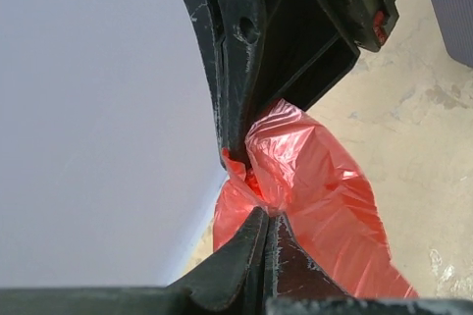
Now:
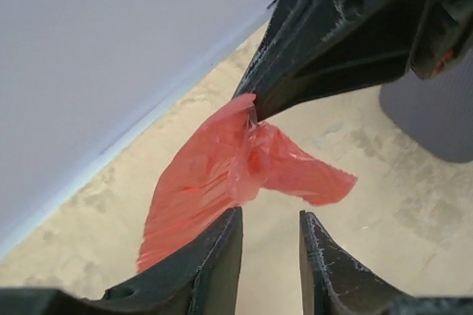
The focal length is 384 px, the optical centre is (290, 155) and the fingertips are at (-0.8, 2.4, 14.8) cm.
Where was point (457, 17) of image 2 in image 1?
out of view
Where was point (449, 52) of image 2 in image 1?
[379, 14]
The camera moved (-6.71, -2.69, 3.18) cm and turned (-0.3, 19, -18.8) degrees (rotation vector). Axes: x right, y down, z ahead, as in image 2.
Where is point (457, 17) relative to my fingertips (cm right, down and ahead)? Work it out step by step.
Same point in image 1: out of view, so can't triangulate
Depth ≈ 13.0 cm
Right of the camera = (x - centre x) * depth / focal length = (457 - 290) * 13.0 / 384 = 5.7 cm
Down from the camera = (y - centre y) * depth / focal length = (17 - 155) * 13.0 / 384 = -4.7 cm
From the fingertips = (right, down, depth) - fingertips = (5.7, -4.7, 13.0) - (-0.8, 2.4, 14.8) = (6.5, -7.1, -1.8) cm
Between the fingers? no
